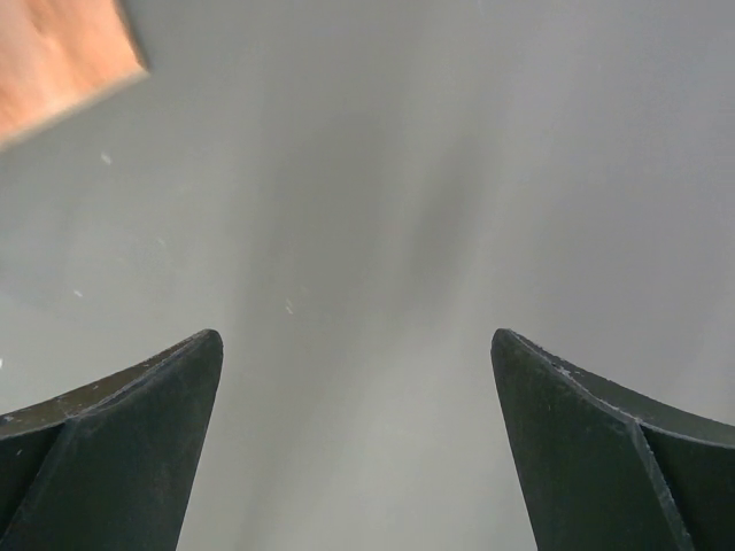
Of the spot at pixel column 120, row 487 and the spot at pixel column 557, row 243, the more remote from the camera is the spot at pixel column 557, row 243.
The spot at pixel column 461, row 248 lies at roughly 12 inches from the camera.
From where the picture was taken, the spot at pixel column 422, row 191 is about 12 inches away.
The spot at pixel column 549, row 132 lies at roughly 12 inches from the camera.
